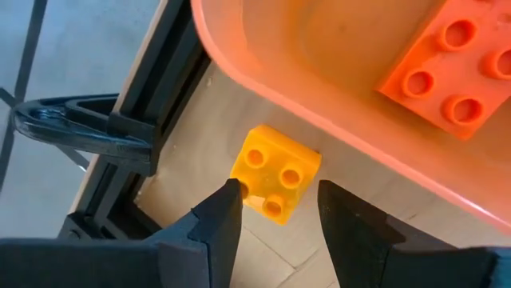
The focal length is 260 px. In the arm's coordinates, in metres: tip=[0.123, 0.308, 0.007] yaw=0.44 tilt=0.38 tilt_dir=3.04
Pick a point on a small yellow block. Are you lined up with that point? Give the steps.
Small yellow block: at (275, 171)
Spot straight below the gripper: (281, 192)
Error right in the image ≈ -0.001 m
Error up in the image ≈ 0.009 m
Image right, in the arm's axes = (cos(yaw), sin(yaw)) = (cos(0.44), sin(0.44)) = (0.905, 0.426)
Image up, in the arm's axes = (-sin(yaw), cos(yaw)) = (-0.426, 0.905)
Move = error right × image right + error up × image up = -0.001 × (0.905, 0.426) + 0.009 × (-0.426, 0.905) = (-0.005, 0.008) m
New position = tip + move = (0.123, 0.308) + (-0.005, 0.008) = (0.118, 0.316) m
Length of the move = √((-0.005)² + 0.008²) = 0.009 m
Lined up (within 0.02 m)? 0.009 < 0.02, so yes
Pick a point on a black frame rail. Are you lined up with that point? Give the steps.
Black frame rail: at (169, 70)
Spot straight below the gripper: (281, 192)
Error right in the image ≈ -0.050 m
Error up in the image ≈ 0.051 m
Image right, in the arm's axes = (cos(yaw), sin(yaw)) = (cos(0.44), sin(0.44)) = (0.905, 0.426)
Image up, in the arm's axes = (-sin(yaw), cos(yaw)) = (-0.426, 0.905)
Move = error right × image right + error up × image up = -0.050 × (0.905, 0.426) + 0.051 × (-0.426, 0.905) = (-0.067, 0.025) m
New position = tip + move = (0.123, 0.308) + (-0.067, 0.025) = (0.056, 0.333) m
Length of the move = √((-0.067)² + 0.025²) = 0.072 m
Lined up (within 0.02 m)? 0.072 ≥ 0.02, so no
